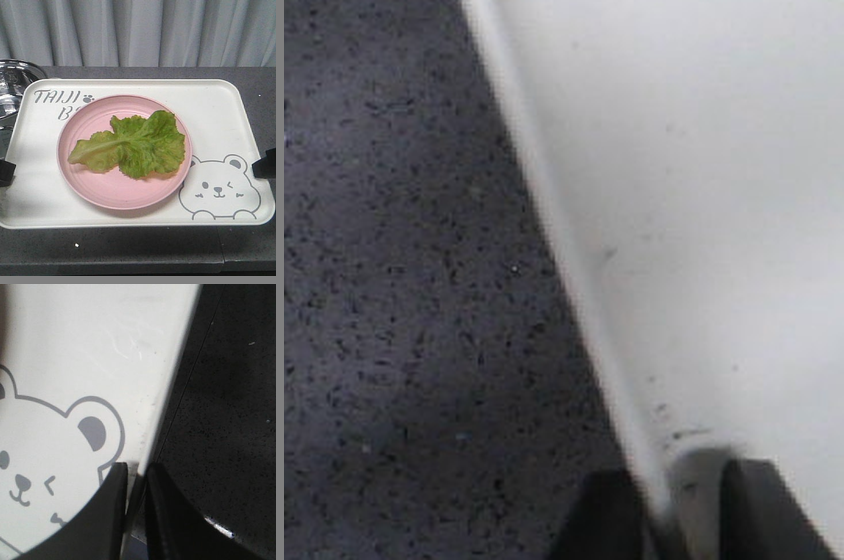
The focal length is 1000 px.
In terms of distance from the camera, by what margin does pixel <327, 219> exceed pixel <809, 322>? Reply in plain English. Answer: I'd say 5.5 inches.
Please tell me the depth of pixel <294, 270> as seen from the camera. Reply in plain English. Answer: 10.3 inches from the camera.
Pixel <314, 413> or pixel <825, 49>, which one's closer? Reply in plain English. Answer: Looks like pixel <825, 49>.
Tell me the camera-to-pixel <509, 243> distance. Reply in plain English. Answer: That's 10.5 inches.
